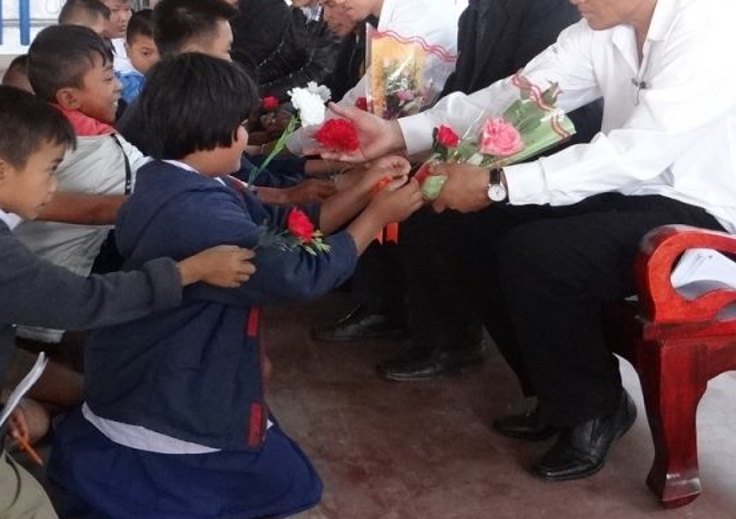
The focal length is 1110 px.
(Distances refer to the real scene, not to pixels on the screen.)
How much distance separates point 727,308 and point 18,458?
6.08ft

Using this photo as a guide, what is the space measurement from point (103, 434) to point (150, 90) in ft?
2.67

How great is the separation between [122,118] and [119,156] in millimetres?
663

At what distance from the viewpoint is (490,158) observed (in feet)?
9.02

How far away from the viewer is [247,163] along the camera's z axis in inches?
157

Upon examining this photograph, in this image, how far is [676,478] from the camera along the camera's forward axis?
2637 millimetres

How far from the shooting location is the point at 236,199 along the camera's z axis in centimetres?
256

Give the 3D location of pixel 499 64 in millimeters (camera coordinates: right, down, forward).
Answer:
(406, -603, 3452)

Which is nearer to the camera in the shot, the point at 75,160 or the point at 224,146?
the point at 224,146

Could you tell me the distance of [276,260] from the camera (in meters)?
2.42

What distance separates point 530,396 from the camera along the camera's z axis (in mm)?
3268

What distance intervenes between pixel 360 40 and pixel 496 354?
1.36m

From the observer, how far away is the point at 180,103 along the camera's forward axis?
244 cm

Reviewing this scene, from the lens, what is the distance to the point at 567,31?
3.12 meters

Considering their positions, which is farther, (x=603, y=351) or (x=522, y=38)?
(x=522, y=38)

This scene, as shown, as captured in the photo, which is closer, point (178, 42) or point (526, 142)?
point (526, 142)

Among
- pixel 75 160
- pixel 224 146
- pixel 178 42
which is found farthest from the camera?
pixel 178 42

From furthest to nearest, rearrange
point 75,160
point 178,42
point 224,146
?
point 178,42 → point 75,160 → point 224,146

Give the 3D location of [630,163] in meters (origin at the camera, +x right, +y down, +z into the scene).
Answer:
(0.61, -0.23, 2.63)

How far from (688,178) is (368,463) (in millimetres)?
1078

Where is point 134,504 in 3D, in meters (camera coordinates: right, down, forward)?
(-0.54, 0.56, 2.54)

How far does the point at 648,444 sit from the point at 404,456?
0.65 m

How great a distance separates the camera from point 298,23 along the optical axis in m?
5.39
